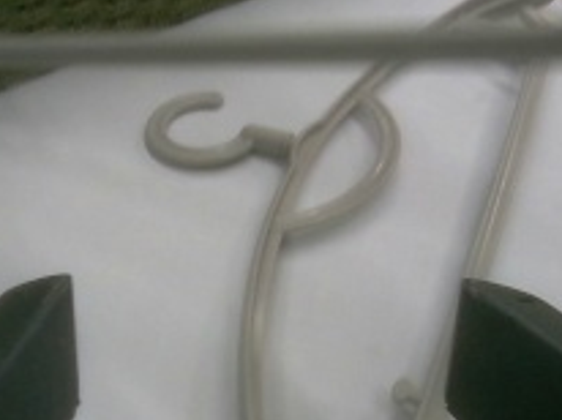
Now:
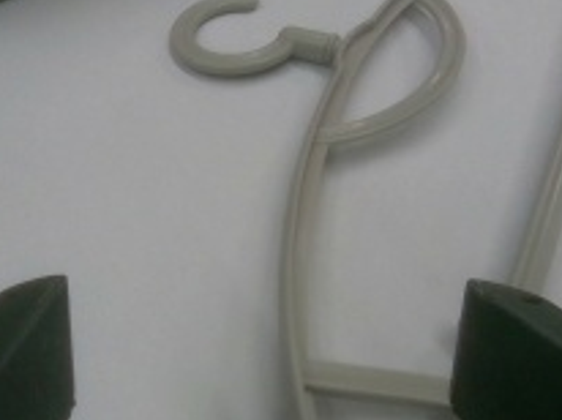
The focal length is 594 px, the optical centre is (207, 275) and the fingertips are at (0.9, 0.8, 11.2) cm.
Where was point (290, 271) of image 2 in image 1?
[248, 344]
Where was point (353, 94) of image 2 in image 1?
[305, 184]
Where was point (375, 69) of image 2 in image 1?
[324, 162]
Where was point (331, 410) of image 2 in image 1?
out of view
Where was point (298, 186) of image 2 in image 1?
[257, 264]
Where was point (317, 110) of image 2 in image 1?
[274, 199]
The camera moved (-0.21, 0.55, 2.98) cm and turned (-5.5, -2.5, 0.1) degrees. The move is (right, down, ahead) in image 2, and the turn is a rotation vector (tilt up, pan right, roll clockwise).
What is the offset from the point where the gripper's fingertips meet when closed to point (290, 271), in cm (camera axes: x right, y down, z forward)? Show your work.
In image 1: (248, 344)
Lens distortion: small
With the camera's turn undone = (248, 344) rotated by (5.5, 2.5, -0.1) degrees = (274, 287)
Shift in x = 274 - 290 = -16 px
Pixels from centre = 274 - 207 = 67 px
Depth = (focal length · move right - pixels from centre · move ahead) / shift = (594 · (-0.21) - 67 · 2.98) / (-16) = (-124.74 - 199.66) / (-16) = -324.4 / (-16) = 20.3 cm
Right of the camera = (x - centre x) · depth / focal length = (290 - 207) · 20.3 / 594 = 2.8 cm
Down from the camera = (y - centre y) · depth / focal length = (271 - 275) · 20.3 / 594 = -0.1 cm
Offset = (right, down, depth) - fingertips = (2.8, -0.1, 20.3) - (0.9, 0.8, 11.2) = (1.9, -0.9, 9.1) cm
Between the fingers? no
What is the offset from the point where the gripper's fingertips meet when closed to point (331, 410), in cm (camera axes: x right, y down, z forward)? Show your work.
In image 1: out of view, so can't triangulate
Depth by eye ≈ 18.0 cm
Right of the camera = (x - centre x) · depth / focal length = (331 - 207) · 18.0 / 594 = 3.8 cm
Down from the camera = (y - centre y) · depth / focal length = (410 - 275) · 18.0 / 594 = 4.1 cm
Offset = (right, down, depth) - fingertips = (3.8, 4.1, 18.0) - (0.9, 0.8, 11.2) = (2.9, 3.3, 6.8) cm
Between the fingers? no
